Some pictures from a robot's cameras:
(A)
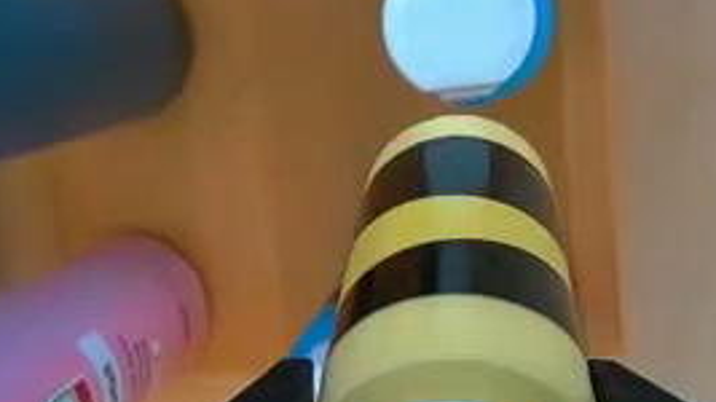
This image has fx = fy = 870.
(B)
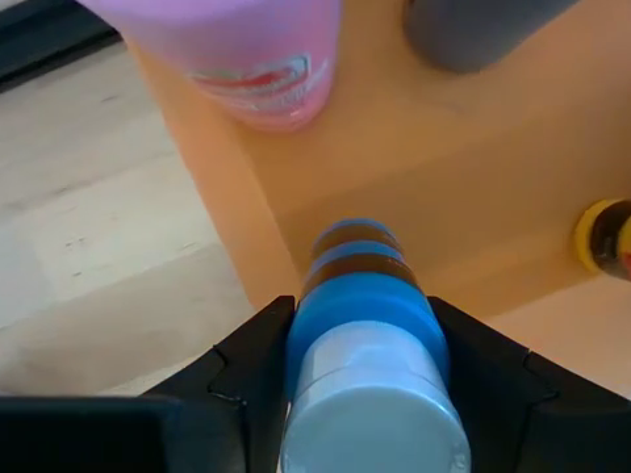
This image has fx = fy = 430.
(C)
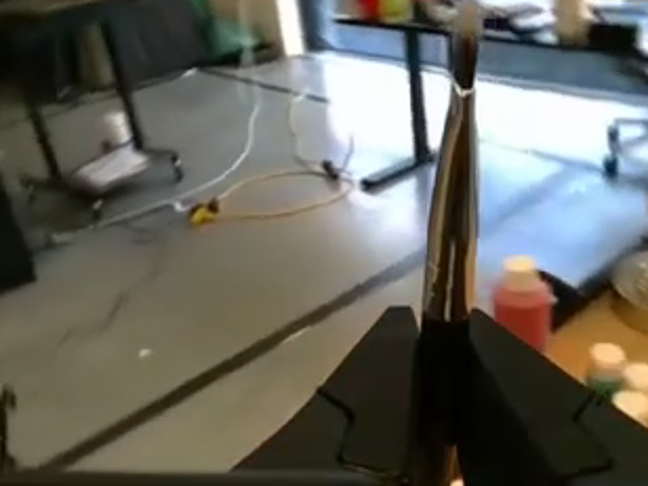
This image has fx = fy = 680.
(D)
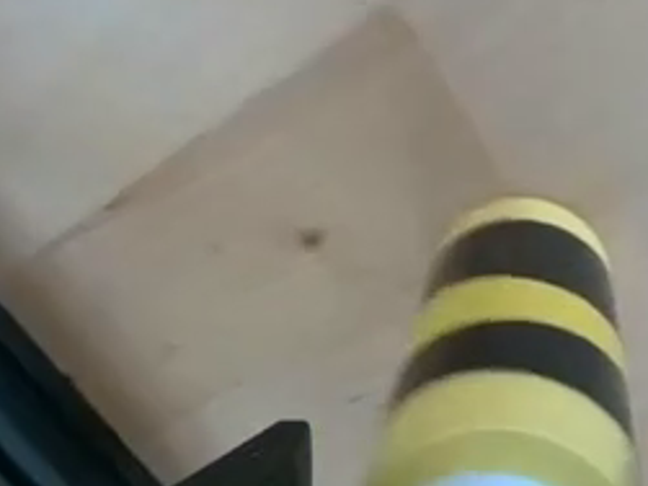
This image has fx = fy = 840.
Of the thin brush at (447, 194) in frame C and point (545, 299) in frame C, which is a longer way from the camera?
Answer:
point (545, 299) in frame C
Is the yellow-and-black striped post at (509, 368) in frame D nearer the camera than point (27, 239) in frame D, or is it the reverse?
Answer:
the yellow-and-black striped post at (509, 368) in frame D
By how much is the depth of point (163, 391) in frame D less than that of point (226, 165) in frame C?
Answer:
136.5 in
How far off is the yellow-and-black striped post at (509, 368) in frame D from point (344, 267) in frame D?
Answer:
3.0 in
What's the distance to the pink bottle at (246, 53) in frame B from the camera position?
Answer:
2.8 in
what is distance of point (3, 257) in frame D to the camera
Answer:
7.3 in
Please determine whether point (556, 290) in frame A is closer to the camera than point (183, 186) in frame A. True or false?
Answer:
true
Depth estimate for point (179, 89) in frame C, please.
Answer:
200.0 in
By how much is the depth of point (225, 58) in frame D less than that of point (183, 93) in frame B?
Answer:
1.3 in
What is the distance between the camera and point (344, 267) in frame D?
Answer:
6.6 in
